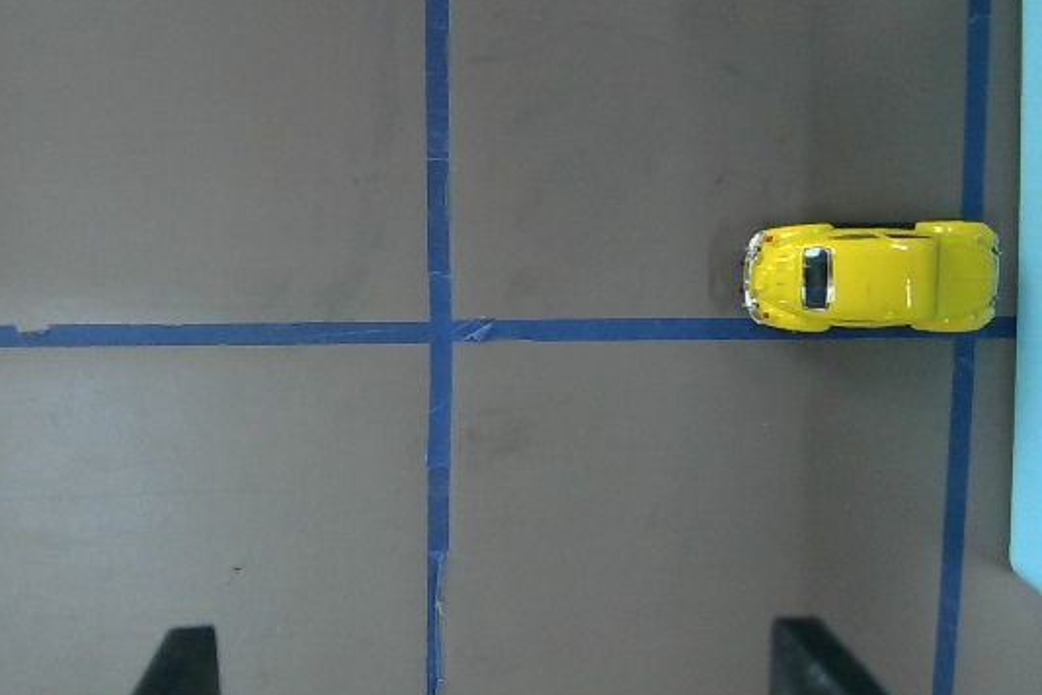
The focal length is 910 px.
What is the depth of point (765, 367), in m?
0.415
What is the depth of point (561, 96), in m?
0.400
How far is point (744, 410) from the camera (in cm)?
41.7
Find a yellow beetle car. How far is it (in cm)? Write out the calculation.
Pixel: (814, 276)
Opposite edges: (744, 276), (998, 276)
Span in pixels = 998 − 744 = 254 px
True span ≈ 10.4 cm
Distance = focal length × true span ÷ span in pixels = 910 × 10.4 ÷ 254 = 37.3 cm
